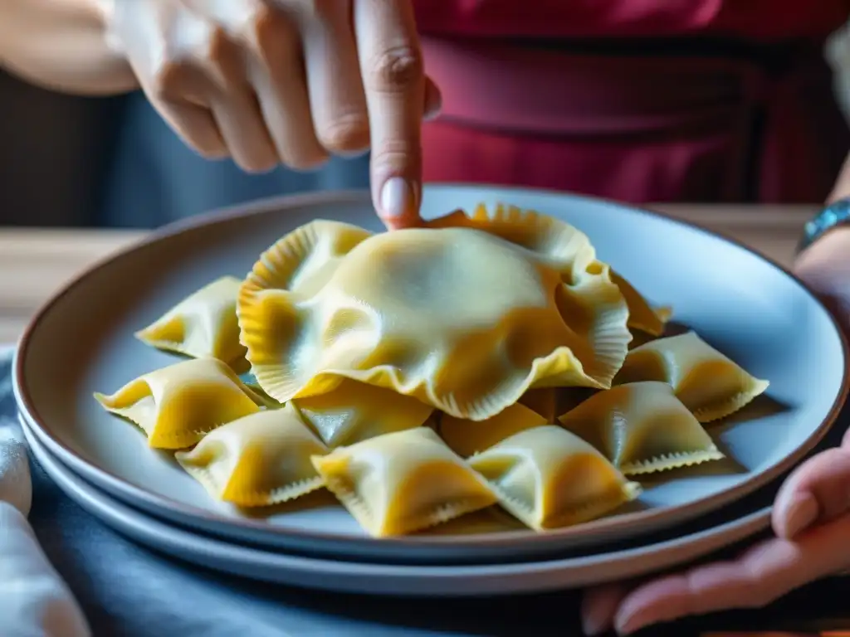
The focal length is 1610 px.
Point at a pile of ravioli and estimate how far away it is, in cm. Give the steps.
Location: (432, 379)
Endpoints: (100, 394), (764, 384)
Size in pixels = √((764 - 100)² + (394 - 384)²) = 664 px
Actual size ≈ 20.3 cm
Depth = focal length · actual size / size in pixels = 1610 · 20.3 / 664 = 49.2 cm
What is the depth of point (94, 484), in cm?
45.5
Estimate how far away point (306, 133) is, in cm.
57.9
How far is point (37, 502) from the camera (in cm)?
48.2
